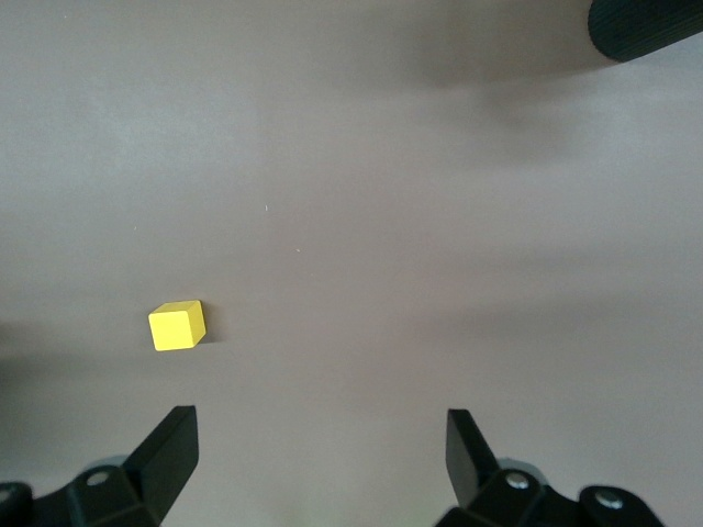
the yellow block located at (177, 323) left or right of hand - Left.
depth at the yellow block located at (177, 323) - 0.52 metres.
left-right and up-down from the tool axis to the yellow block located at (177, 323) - 0.20 metres left, then 0.05 metres down.
